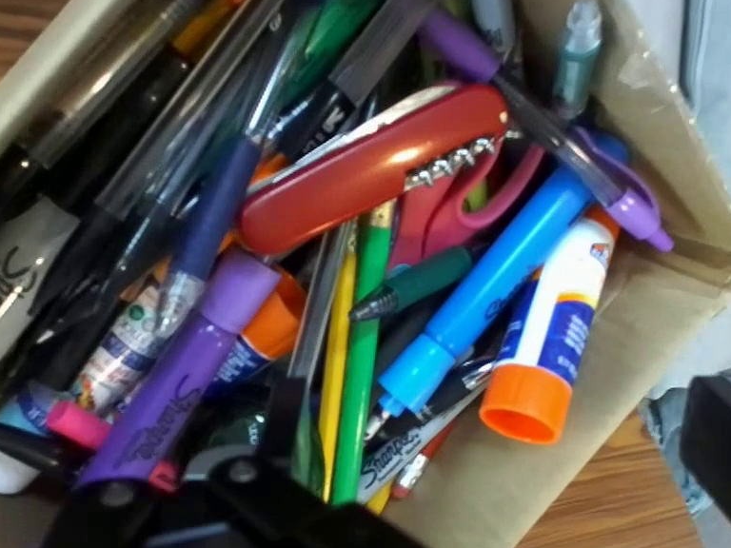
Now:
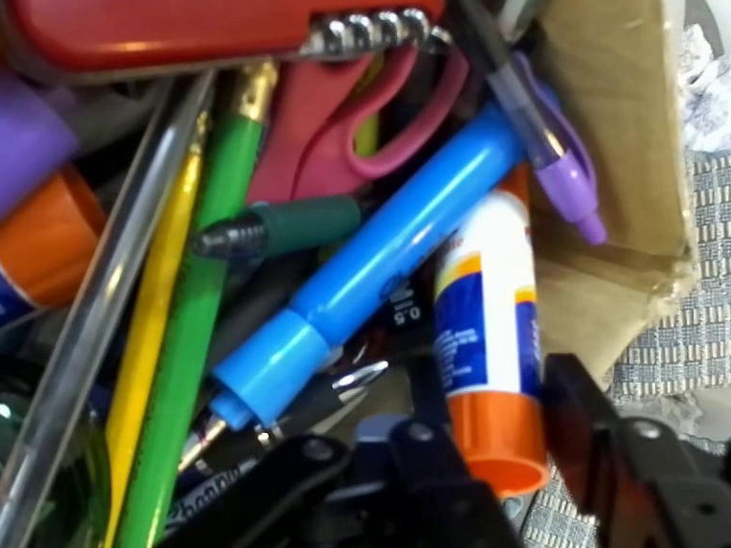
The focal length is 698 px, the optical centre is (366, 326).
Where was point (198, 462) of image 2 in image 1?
[380, 433]
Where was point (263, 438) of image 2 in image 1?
[419, 416]
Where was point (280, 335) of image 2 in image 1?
[417, 353]
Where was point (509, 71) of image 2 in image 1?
[570, 144]
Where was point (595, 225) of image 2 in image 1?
[661, 239]
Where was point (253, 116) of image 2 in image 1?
[383, 224]
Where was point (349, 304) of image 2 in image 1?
[465, 325]
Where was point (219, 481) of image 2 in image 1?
[395, 442]
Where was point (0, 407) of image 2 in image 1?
[257, 417]
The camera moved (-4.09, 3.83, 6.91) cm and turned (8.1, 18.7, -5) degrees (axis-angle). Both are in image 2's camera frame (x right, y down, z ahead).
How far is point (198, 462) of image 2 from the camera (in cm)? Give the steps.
Same point in image 1: (380, 433)
Lens distortion: small
With the camera's turn undone = (380, 433) rotated by (-8.1, -18.7, 5) degrees = (126, 536)
Shift in y = 536 - 462 = 74 px
Pixels from centre = 536 - 326 = 210 px
Depth = (focal length · move down - pixels from centre · move ahead) / shift = (698 · 3.83 - 210 · 6.91) / 74 = (2673.34 - 1451.1) / 74 = 1222.24 / 74 = 16.5 cm
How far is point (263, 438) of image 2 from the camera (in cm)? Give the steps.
Same point in image 1: (419, 416)
Lens distortion: small
With the camera's turn undone = (419, 416) rotated by (-8.1, -18.7, 5) degrees = (172, 518)
Shift in x = 172 - 263 = -91 px
Pixels from centre = 172 - 366 = -194 px
Depth = (focal length · move right - pixels from centre · move ahead) / shift = (698 · (-4.09) - (-194) · 6.91) / (-91) = (-2854.82 - (-1340.54)) / (-91) = -1514.28 / (-91) = 16.6 cm
